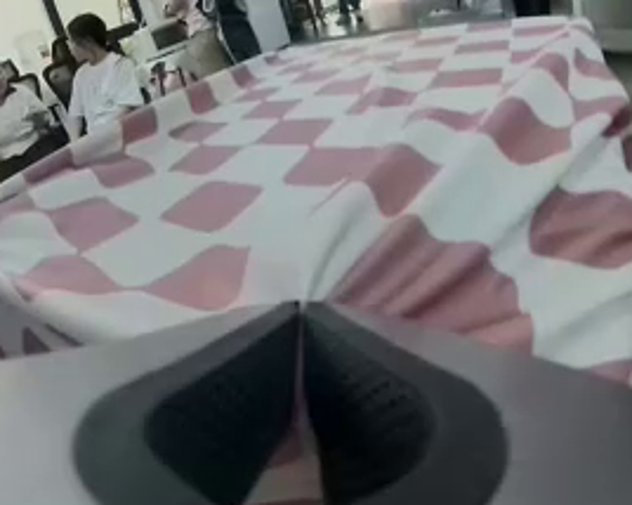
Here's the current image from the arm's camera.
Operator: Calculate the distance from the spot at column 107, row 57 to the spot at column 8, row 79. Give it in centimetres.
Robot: 81.6 centimetres
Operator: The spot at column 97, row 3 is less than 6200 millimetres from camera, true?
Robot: yes
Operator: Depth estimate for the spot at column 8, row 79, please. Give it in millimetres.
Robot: 1606 millimetres
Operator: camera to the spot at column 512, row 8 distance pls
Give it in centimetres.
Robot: 148.9 centimetres
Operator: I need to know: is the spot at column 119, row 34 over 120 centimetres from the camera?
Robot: yes
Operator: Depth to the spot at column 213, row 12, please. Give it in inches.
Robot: 70.3 inches
